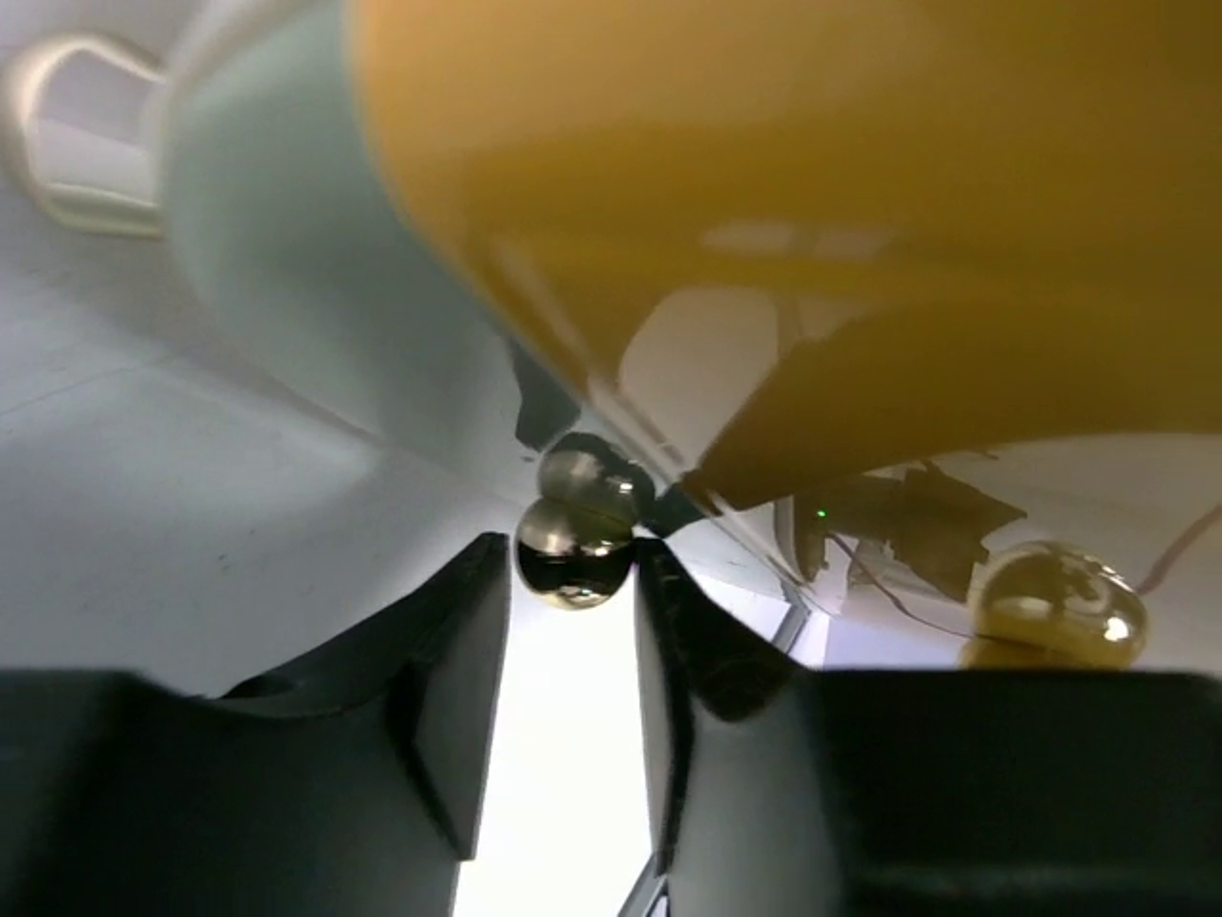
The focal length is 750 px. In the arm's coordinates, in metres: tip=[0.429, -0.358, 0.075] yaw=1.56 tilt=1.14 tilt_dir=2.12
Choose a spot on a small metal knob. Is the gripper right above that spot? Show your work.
Small metal knob: pixel (577, 553)
Spot straight below the gripper: (371, 497)
Error right in the picture: about -0.007 m, ignoring height (the point only appears right of the landing spot because of the viewpoint)
Error up in the picture: about 0.005 m, ignoring height (the point only appears below the landing spot because of the viewpoint)
Picture right, in the arm's axes = (cos(yaw), sin(yaw)) = (cos(1.56), sin(1.56)) = (0.011, 1.000)
Picture up, in the arm's axes = (-sin(yaw), cos(yaw)) = (-1.000, 0.011)
Move = error right * picture right + error up * picture up = -0.007 * (0.011, 1.000) + 0.005 * (-1.000, 0.011) = (-0.005, -0.007) m
New position = tip + move = (0.429, -0.358) + (-0.005, -0.007) = (0.424, -0.365) m
Distance to move = sqrt((-0.005)^2 + (-0.007)^2) = 0.009 m
Lined up (within 0.02 m)? 0.009 < 0.02, so yes
